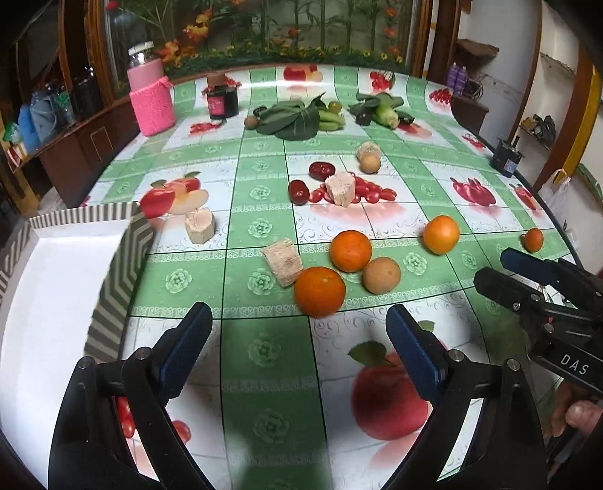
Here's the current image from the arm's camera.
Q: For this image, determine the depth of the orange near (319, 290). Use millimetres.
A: Somewhere near 135mm.
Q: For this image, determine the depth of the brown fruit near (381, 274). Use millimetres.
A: Somewhere near 147mm.
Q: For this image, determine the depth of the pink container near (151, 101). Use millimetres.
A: Somewhere near 288mm.
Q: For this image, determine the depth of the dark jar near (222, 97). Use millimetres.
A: Somewhere near 330mm.
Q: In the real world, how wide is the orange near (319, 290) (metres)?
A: I'd say 0.032m.
